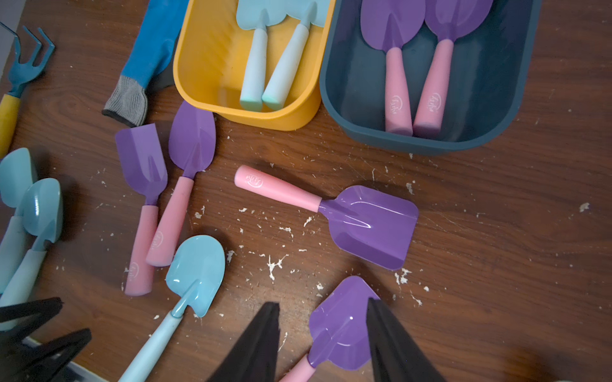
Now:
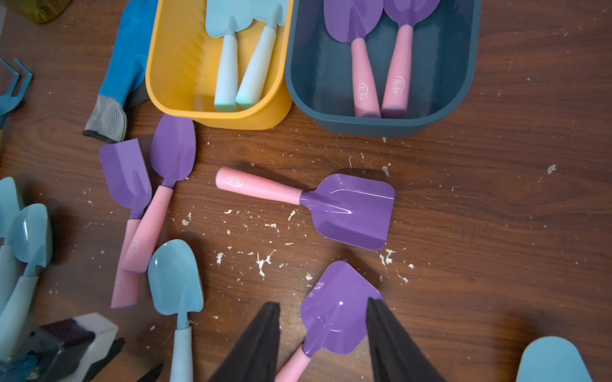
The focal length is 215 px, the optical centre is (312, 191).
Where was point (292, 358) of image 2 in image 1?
[296, 367]
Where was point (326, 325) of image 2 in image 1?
[333, 337]
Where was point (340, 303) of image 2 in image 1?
[351, 317]
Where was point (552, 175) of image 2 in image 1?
[584, 214]
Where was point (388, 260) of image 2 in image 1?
[403, 279]
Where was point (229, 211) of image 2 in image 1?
[243, 209]
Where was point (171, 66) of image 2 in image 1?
[199, 55]
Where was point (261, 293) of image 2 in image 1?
[269, 296]
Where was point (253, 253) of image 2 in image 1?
[265, 255]
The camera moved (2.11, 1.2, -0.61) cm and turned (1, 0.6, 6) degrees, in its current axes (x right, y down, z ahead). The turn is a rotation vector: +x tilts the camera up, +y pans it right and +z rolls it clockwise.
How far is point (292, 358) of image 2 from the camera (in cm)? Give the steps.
Same point in image 1: (296, 367)
Lens distortion: small, but non-square pixels can throw off triangulation
Depth ≈ 23.9 cm
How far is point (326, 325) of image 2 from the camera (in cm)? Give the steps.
Same point in image 1: (333, 337)
Lens distortion: small, but non-square pixels can throw off triangulation
Depth ≈ 23.6 cm
